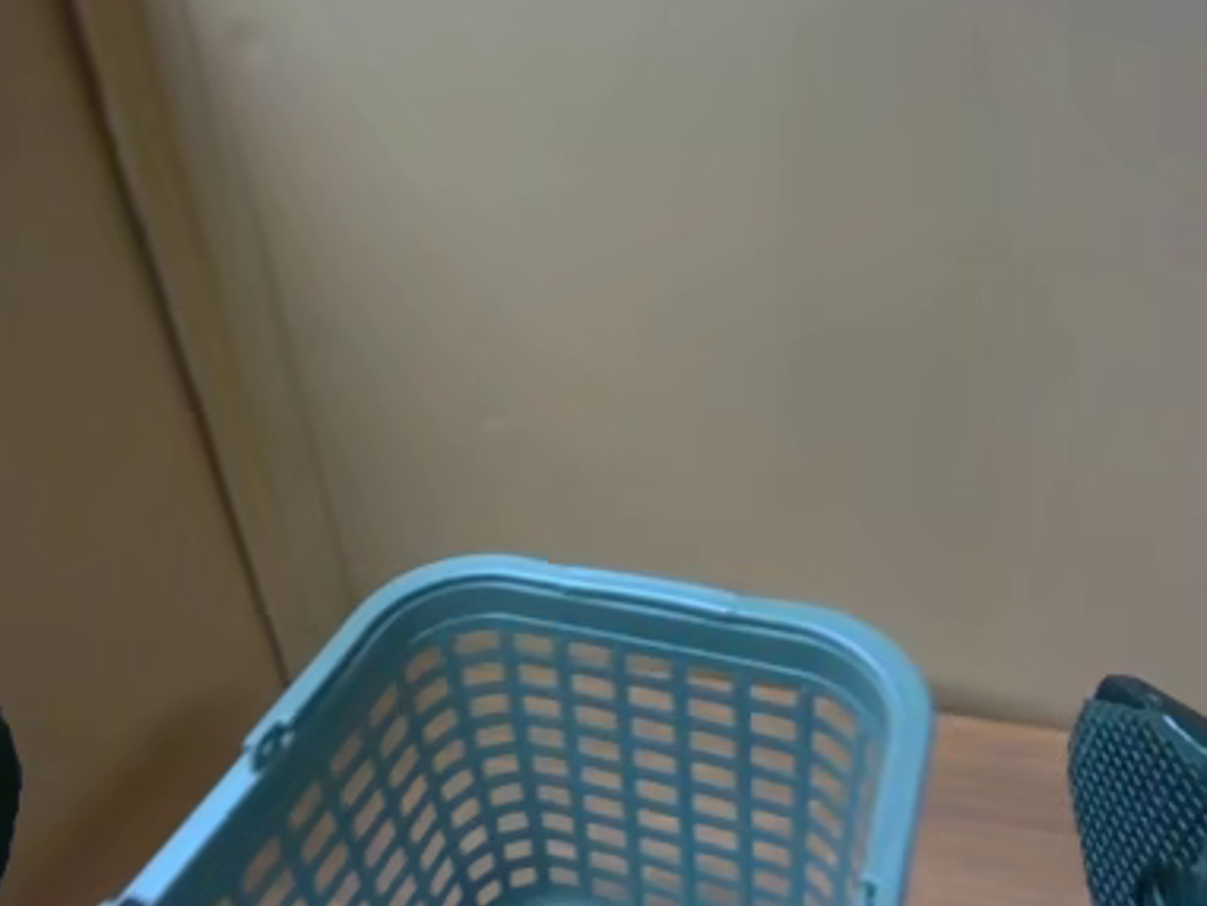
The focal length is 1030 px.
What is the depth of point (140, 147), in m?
0.762
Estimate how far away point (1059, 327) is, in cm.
64.6
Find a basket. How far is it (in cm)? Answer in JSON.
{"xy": [581, 755], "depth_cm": 61.6}
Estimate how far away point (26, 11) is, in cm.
67.8
